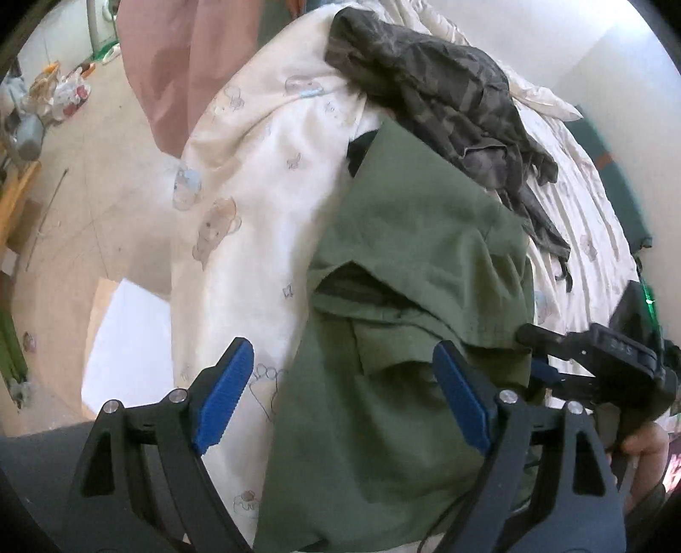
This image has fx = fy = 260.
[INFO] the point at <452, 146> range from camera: 313 millimeters
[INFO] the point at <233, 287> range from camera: 184 millimeters
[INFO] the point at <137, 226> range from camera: 607 millimeters
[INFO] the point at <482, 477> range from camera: 42 millimeters
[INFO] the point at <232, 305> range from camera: 179 millimeters
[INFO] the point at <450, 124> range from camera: 323 millimeters
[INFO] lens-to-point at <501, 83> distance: 316 millimeters
